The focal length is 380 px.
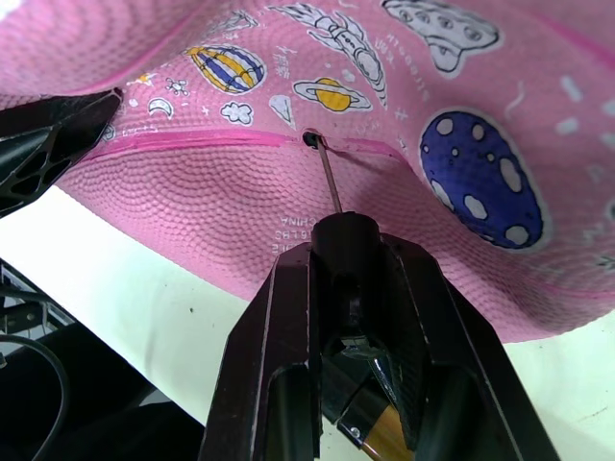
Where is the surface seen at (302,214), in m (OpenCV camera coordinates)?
(-0.002, -0.003, 0.117)

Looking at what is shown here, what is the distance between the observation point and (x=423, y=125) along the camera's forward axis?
6.8 centimetres

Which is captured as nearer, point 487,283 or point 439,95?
point 439,95

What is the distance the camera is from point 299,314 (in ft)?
0.220

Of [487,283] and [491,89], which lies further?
[487,283]

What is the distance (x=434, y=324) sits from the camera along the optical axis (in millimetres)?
64

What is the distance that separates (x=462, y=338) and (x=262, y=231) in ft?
0.235

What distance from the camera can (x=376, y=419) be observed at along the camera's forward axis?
0.177 metres

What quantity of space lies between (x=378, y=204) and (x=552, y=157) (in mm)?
61

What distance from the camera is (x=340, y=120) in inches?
3.81

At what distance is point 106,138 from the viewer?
0.121 meters

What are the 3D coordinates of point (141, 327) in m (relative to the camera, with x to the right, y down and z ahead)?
(-0.133, 0.081, 0.298)

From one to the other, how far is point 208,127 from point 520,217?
0.290 ft

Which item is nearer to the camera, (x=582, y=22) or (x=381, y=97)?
(x=582, y=22)

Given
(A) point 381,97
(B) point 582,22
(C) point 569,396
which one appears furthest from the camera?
(C) point 569,396

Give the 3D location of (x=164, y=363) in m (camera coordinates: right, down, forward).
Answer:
(-0.111, 0.107, 0.288)

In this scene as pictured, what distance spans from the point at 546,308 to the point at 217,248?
91 mm

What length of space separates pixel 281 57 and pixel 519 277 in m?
0.070

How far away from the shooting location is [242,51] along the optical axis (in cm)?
8.9

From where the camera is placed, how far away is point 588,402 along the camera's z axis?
0.485ft

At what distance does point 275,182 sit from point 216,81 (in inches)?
1.32

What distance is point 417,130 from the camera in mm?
69

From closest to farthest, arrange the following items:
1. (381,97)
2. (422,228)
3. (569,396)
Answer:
(381,97) → (422,228) → (569,396)
